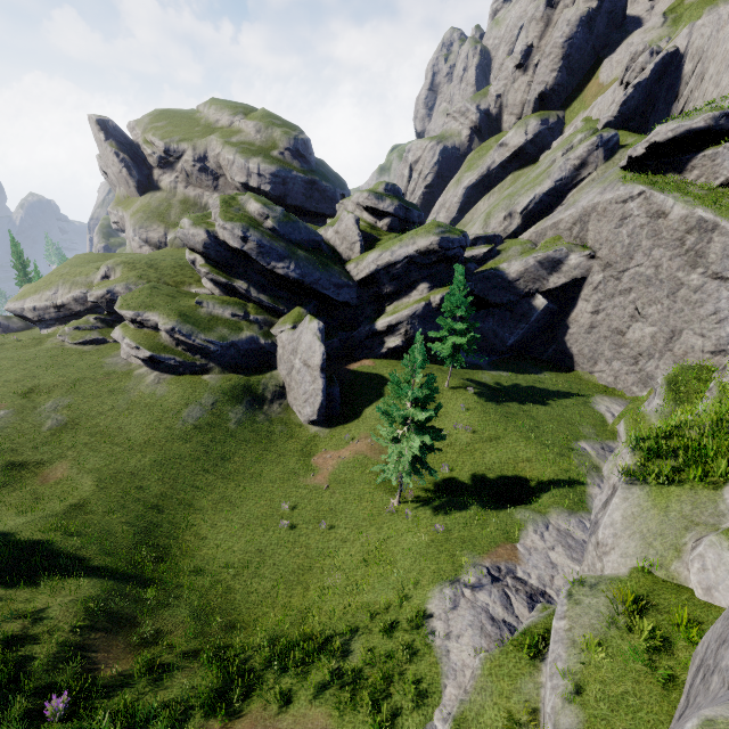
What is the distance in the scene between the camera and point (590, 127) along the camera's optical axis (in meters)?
48.9

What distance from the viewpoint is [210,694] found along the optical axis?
1209 centimetres

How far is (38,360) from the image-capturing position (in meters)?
33.4

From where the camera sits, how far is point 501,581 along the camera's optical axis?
1499cm

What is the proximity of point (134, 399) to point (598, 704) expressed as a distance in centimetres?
3270

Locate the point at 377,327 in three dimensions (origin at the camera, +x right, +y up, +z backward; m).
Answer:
(1.33, 3.76, -37.03)

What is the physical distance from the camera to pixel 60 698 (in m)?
12.2

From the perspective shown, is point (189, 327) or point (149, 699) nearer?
point (149, 699)

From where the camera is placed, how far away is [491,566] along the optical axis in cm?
1573

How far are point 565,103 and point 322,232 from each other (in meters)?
53.6

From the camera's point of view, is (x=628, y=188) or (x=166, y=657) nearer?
(x=166, y=657)

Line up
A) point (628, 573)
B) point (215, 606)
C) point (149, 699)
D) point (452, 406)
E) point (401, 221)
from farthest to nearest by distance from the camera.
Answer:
point (401, 221) > point (452, 406) > point (215, 606) > point (149, 699) > point (628, 573)

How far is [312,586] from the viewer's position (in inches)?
738

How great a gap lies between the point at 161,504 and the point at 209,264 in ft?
77.9

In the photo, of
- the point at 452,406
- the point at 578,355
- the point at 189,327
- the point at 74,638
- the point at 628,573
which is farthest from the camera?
the point at 578,355

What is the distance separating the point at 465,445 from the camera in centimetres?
2684

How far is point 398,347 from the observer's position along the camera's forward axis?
121ft

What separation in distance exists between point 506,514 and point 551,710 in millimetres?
11223

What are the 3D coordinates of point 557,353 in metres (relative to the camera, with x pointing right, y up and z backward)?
(21.55, 1.21, -40.69)

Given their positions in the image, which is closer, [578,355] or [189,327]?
[189,327]

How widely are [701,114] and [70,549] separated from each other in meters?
53.3

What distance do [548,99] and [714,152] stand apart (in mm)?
43091

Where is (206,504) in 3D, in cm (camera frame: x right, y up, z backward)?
(-1033, -914, -2388)
